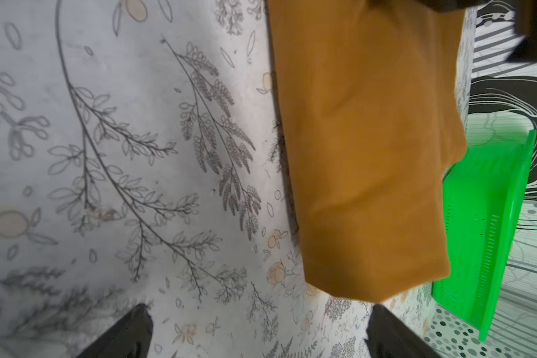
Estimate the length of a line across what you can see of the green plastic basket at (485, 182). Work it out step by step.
Actual size: about 33.6 cm
Edge pixels: (454, 313), (495, 142)
Size in pixels = sqrt((495 - 454)^2 + (313 - 142)^2) = 176 px
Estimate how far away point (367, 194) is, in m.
0.120
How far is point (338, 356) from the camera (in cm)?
26.3
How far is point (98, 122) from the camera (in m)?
0.091
